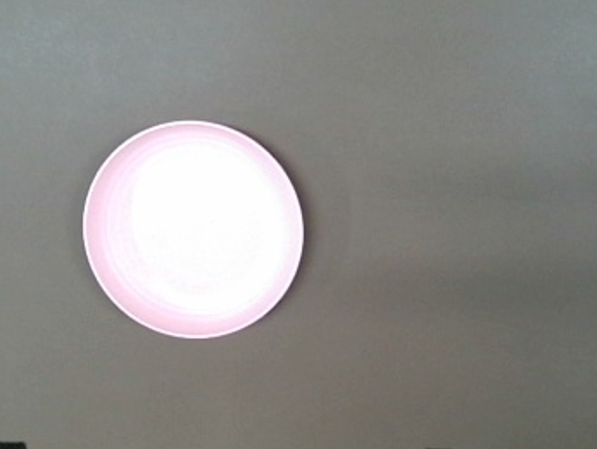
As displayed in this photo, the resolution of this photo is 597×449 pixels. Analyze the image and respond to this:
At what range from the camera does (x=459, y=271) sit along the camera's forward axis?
0.62 metres

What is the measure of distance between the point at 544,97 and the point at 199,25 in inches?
12.15

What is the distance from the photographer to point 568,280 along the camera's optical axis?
2.044ft

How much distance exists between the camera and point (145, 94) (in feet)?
1.96

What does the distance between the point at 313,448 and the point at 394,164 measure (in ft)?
0.94

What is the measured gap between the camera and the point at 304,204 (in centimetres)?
61.1

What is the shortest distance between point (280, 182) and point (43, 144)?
8.74 inches

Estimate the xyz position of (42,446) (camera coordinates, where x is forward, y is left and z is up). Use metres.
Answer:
(0.658, 0.259, -0.224)

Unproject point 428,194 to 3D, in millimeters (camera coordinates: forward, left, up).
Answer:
(610, -117, 27)

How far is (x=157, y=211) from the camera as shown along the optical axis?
0.60m

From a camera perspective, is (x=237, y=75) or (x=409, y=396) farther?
(x=409, y=396)

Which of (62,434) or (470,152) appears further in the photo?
(62,434)

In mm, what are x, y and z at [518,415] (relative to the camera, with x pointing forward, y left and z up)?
(645, -210, -183)

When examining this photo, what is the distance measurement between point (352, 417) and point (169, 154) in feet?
1.00

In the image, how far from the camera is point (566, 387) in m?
0.64

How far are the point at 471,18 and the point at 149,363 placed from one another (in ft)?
1.42

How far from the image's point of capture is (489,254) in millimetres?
619

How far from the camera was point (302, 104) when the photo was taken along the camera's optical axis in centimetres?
59.6

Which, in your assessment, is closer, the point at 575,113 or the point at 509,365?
the point at 575,113

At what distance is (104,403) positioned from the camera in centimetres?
64.9

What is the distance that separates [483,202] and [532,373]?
17.1 cm
